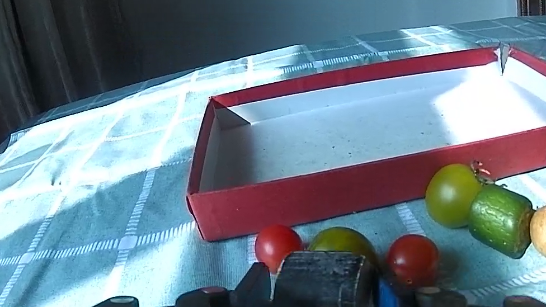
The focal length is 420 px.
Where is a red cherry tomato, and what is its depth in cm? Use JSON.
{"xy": [413, 259], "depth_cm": 18.3}
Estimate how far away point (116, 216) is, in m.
0.283
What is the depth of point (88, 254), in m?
0.246
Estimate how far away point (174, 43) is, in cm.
123.1
